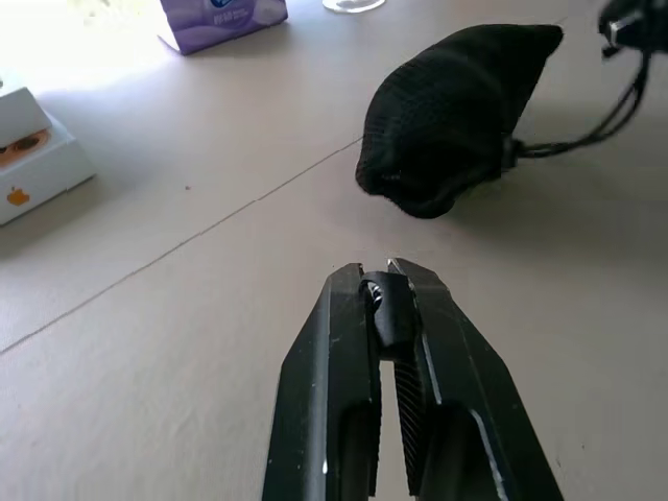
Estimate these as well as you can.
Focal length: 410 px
Point (68, 396) or point (42, 300): which one is farther away from the camera? point (42, 300)
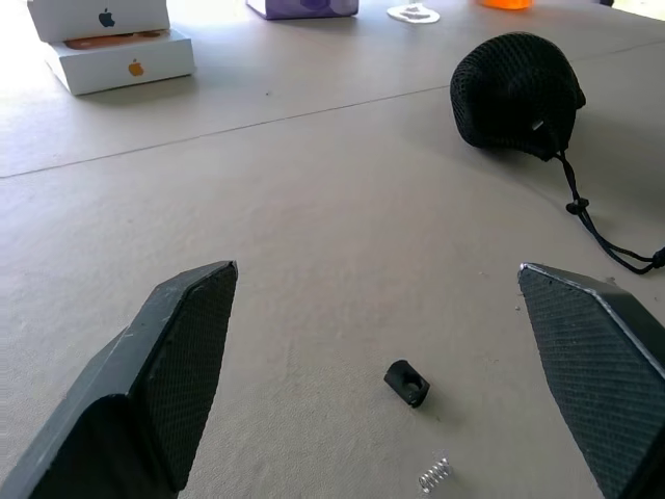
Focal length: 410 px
Point (346, 338) or point (51, 128): which one is farther away from the camera? point (51, 128)
